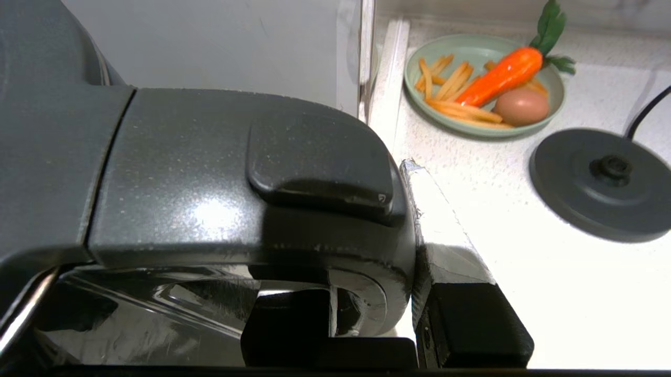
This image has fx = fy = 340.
Camera-to-point at <439, 125> range? (in millimeters) Leave out the unit. Answer: 424
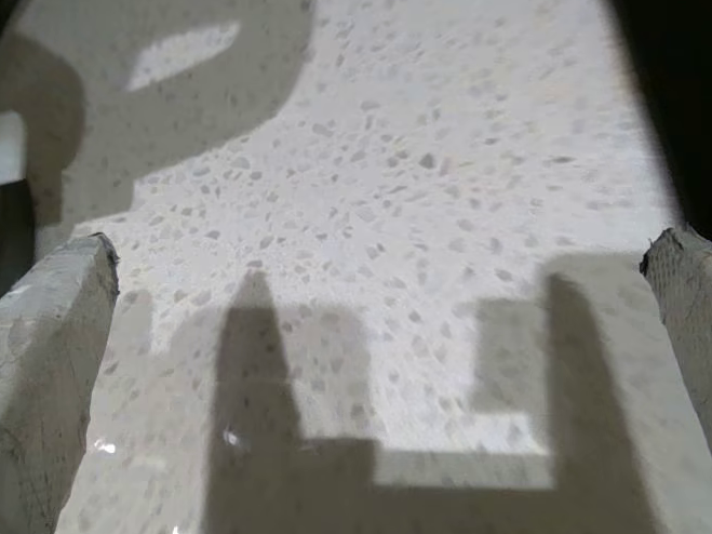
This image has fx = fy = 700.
Camera-to-counter at <387, 108> range? (in millimeters) Leave out the unit. Answer: 201
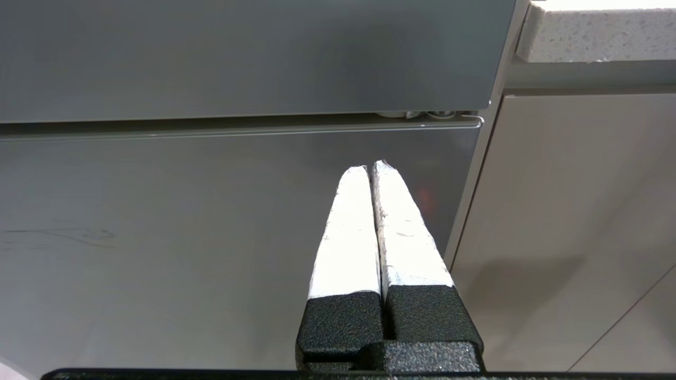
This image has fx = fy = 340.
Camera-to-pale cabinet door at <570, 211> range? (in millimeters) Leave out the unit. Answer: 428
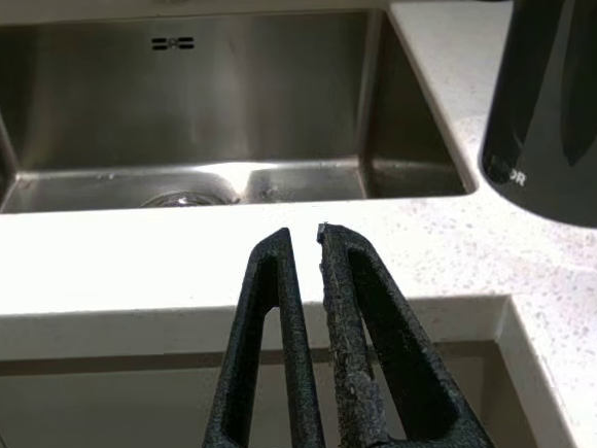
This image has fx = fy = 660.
Camera-to-point at <125, 370> range? (in millimeters) Leave out the unit. Answer: 410
